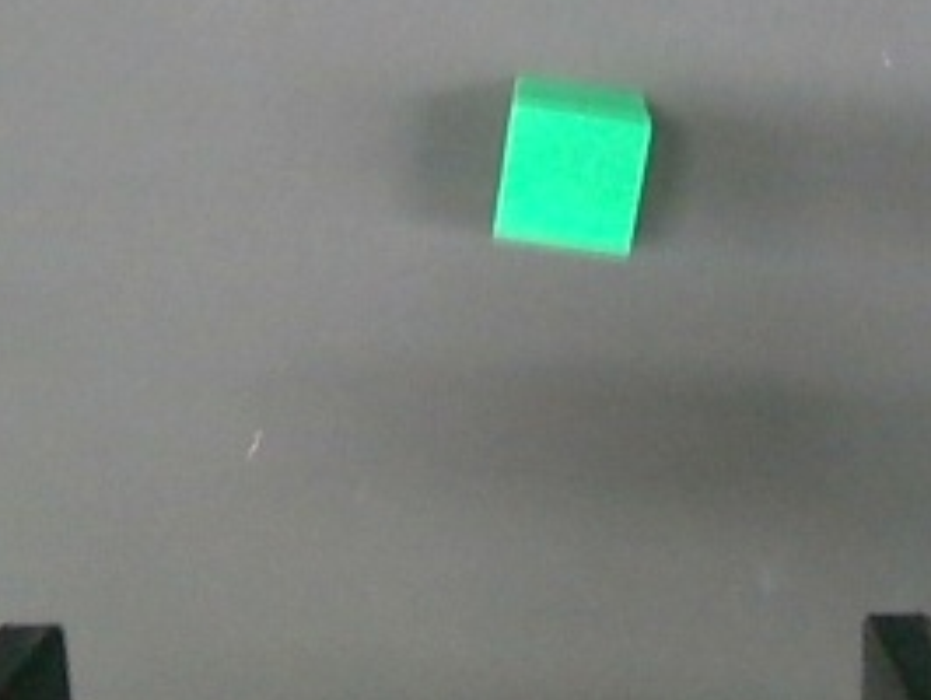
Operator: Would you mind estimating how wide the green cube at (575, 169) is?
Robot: Roughly 3.7 cm.
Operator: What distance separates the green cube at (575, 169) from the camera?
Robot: That's 34.0 cm.
